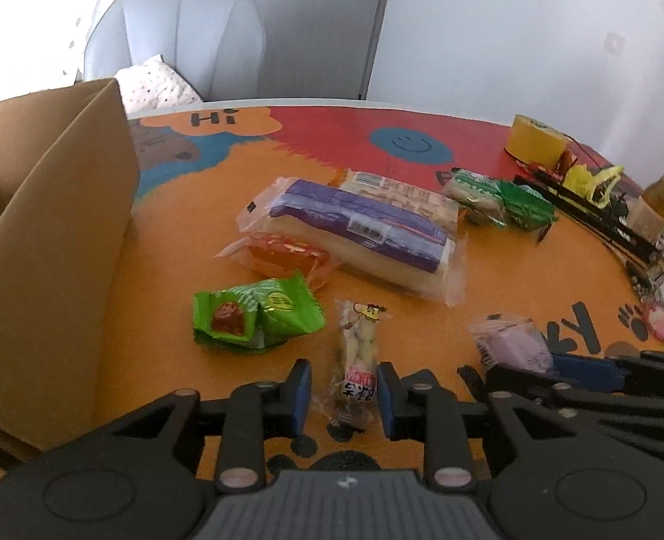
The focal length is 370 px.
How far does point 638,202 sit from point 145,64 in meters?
0.993

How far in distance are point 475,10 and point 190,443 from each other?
1.358 meters

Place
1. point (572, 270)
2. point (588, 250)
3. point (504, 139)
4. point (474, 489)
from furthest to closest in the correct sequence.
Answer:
1. point (504, 139)
2. point (588, 250)
3. point (572, 270)
4. point (474, 489)

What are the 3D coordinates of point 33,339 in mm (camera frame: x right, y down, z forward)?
(-97, 21, 87)

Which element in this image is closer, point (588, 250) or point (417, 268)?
point (417, 268)

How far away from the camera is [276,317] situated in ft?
0.525

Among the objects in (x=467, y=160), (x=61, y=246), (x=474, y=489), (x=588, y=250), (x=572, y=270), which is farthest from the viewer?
(x=467, y=160)

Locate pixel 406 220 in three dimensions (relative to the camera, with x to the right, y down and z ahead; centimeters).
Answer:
(4.5, -3.0, 21.4)

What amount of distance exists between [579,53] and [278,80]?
1.463m

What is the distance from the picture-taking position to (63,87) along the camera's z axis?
0.162 metres

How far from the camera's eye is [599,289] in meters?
0.253

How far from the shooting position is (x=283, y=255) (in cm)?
19.6

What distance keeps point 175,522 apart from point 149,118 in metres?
0.426

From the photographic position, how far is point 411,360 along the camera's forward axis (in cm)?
18.4

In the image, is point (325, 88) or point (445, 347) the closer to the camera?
point (445, 347)

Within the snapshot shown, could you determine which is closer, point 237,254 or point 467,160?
point 237,254

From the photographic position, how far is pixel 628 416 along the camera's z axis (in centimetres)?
8.2

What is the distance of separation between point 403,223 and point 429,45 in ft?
4.582

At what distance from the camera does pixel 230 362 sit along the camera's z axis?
0.169 m

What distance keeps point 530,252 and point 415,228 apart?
0.130 metres

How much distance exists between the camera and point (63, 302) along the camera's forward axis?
112 millimetres

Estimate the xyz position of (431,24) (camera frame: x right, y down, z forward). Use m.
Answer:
(0.387, -0.992, 1.188)

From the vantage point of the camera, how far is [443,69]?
1183 millimetres
